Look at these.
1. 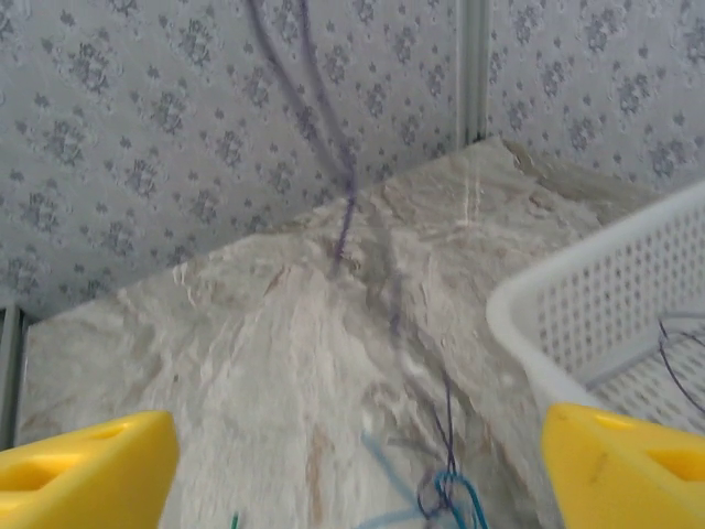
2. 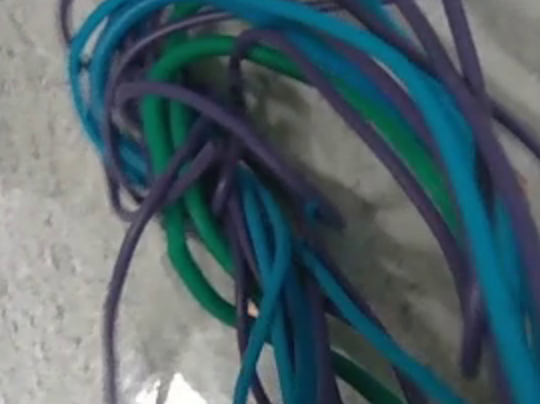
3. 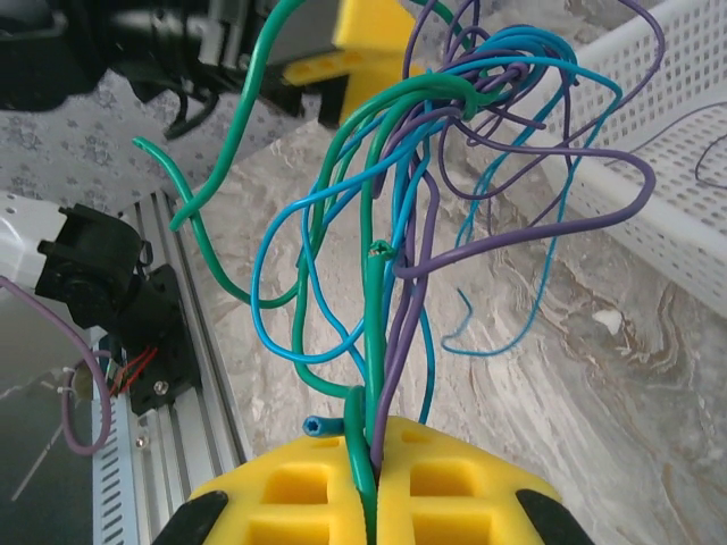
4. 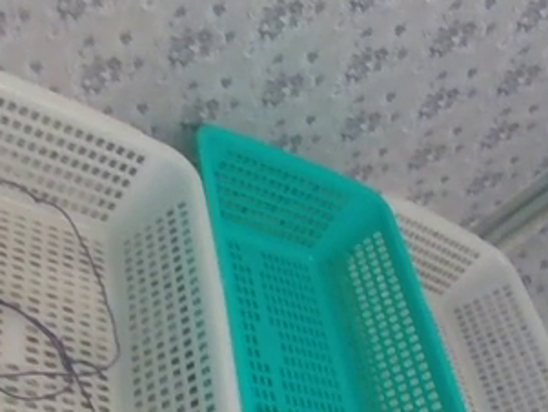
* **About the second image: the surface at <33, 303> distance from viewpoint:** 138mm
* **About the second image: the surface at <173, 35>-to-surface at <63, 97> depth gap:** 22mm
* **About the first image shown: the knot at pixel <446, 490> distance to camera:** 279mm
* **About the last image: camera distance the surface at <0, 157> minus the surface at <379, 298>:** -197mm
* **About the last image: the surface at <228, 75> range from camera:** 708mm
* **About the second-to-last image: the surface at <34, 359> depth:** 526mm
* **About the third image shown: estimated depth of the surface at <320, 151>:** 619mm
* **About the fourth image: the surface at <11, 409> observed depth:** 490mm
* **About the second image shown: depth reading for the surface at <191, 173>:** 115mm
